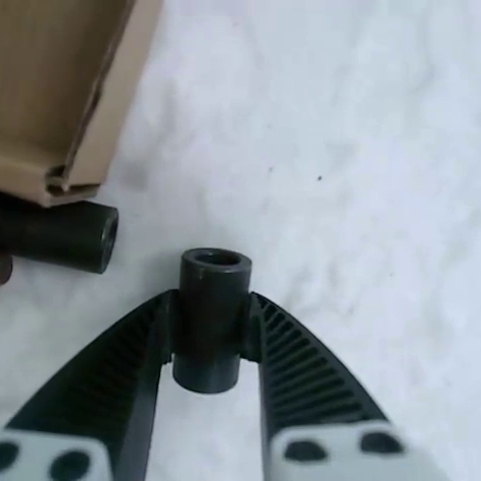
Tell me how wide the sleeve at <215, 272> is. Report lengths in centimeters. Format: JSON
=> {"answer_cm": 1.6}
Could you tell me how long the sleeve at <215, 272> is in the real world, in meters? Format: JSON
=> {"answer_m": 0.038}
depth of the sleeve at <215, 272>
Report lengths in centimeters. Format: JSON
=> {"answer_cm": 11.1}
